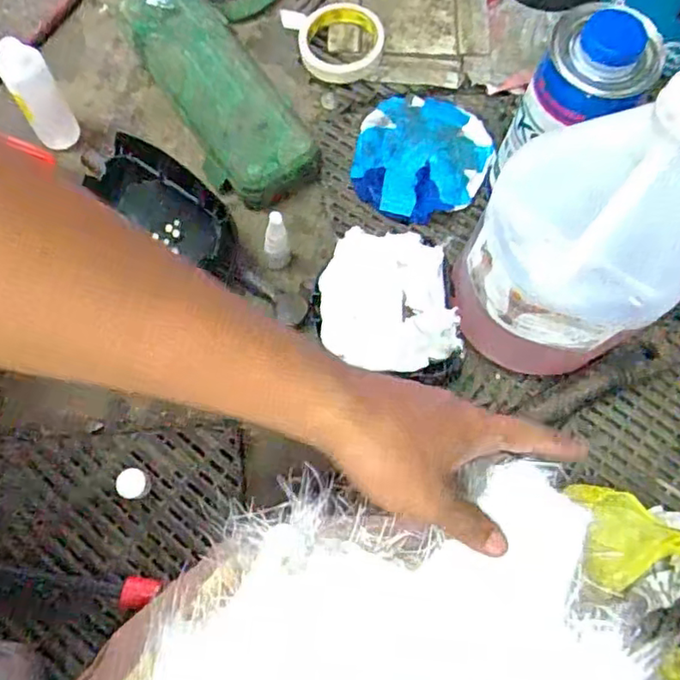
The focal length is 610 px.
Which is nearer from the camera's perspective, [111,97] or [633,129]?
[633,129]

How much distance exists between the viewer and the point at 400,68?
0.682m

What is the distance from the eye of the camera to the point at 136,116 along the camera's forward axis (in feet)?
2.258

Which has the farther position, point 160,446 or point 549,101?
point 160,446

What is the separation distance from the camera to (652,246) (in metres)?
0.387

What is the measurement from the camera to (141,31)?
0.660 metres

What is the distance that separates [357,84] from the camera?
2.217 feet

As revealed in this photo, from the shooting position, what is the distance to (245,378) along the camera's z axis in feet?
0.906

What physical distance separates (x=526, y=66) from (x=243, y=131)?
308 millimetres

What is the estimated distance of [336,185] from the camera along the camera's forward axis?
64.2 centimetres

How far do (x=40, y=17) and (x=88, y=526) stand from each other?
58.5cm

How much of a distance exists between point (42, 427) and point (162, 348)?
36.4 cm

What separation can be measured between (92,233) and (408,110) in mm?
495

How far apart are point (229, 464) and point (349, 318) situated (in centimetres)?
16.9

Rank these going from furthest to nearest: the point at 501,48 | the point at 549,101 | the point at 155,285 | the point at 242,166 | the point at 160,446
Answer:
the point at 501,48 → the point at 242,166 → the point at 160,446 → the point at 549,101 → the point at 155,285

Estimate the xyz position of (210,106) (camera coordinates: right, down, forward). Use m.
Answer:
(-0.139, -0.251, 0.651)

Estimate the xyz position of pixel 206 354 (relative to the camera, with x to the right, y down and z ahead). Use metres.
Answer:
(-0.059, 0.006, 0.268)

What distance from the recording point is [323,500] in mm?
364

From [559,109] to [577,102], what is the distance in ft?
0.065

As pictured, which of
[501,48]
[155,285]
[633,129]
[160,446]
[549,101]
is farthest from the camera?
[501,48]

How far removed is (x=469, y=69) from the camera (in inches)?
27.06

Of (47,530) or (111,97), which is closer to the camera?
(47,530)

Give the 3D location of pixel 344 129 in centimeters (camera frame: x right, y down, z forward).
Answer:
(0.5, -23.0, 66.1)
